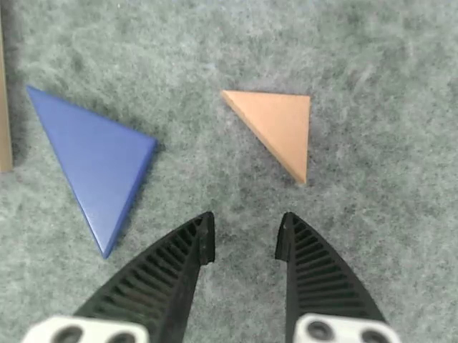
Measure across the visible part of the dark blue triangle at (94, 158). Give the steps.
True span ≈ 3.1 cm
Edge pixels: (63, 173), (146, 135)
Span in the image = √((146 - 63)² + (173 - 135)²) = 91 px
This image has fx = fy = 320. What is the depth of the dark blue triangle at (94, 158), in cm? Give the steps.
Depth = focal length × true span / span in the image = 320 × 3.1 / 91 = 10.9 cm
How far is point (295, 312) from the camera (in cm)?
8.1
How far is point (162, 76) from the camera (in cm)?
12.6
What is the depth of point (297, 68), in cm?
13.1
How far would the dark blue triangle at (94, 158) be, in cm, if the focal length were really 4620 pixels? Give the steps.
Depth = focal length × true span / span in the image = 4620 × 3.1 / 91 = 157.4 cm
